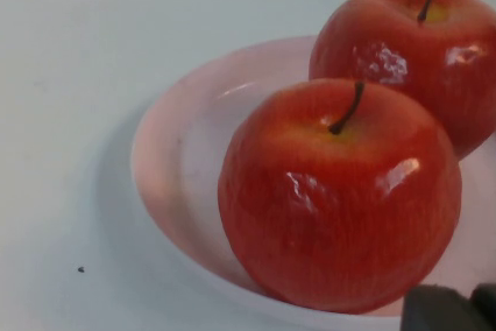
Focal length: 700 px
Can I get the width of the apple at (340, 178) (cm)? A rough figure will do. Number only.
8
